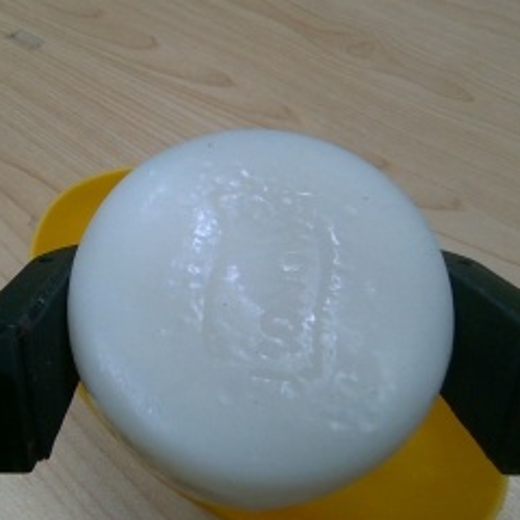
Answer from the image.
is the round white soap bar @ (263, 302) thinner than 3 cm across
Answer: no
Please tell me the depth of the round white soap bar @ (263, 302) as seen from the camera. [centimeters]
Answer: Looks like 7.3 cm.
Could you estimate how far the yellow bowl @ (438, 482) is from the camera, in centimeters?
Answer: Close to 9.9 cm.
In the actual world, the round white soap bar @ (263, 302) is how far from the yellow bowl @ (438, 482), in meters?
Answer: Best guess: 0.063 m.
